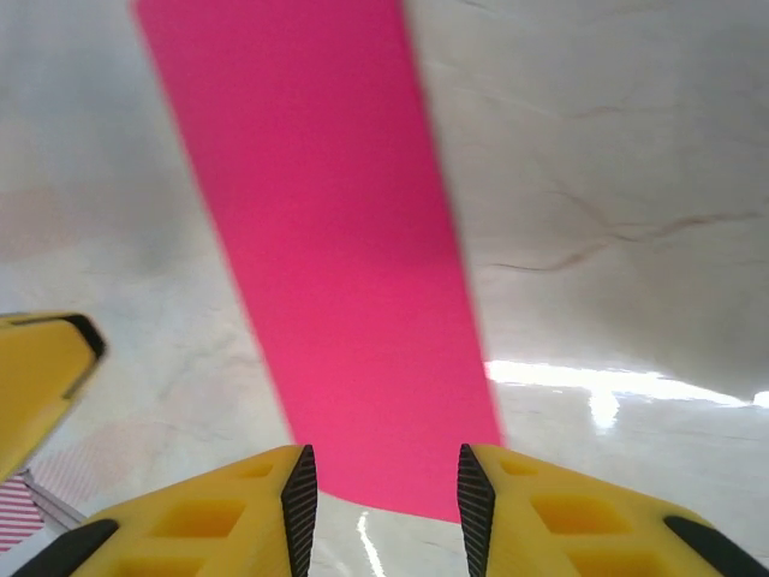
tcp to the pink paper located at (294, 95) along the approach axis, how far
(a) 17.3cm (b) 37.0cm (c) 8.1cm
c
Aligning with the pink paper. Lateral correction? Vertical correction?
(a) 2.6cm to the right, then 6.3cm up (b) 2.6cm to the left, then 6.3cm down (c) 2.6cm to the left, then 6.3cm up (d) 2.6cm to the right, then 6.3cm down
c
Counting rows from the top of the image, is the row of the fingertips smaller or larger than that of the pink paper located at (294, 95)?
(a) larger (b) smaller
a
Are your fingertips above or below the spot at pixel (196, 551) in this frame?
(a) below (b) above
b
